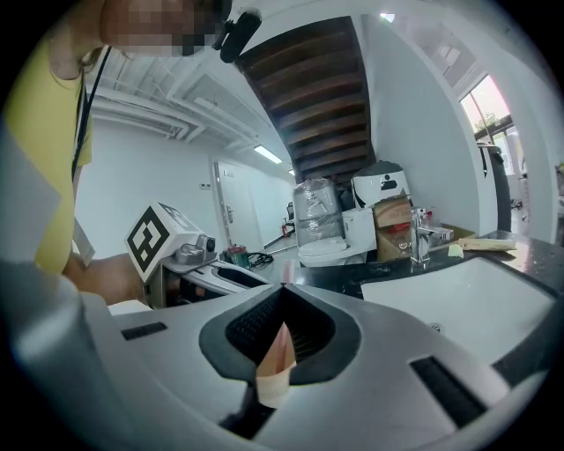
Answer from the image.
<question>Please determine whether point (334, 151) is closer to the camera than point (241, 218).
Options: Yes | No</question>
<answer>Yes</answer>
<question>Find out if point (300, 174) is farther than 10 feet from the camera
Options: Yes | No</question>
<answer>No</answer>
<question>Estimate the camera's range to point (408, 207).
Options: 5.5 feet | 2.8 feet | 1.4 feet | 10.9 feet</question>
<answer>2.8 feet</answer>
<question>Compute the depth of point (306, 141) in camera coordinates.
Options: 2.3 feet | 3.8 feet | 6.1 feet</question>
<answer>6.1 feet</answer>
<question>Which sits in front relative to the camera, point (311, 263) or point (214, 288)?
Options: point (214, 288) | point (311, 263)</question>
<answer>point (214, 288)</answer>
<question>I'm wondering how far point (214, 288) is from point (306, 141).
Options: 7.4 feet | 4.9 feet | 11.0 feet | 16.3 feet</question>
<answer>7.4 feet</answer>
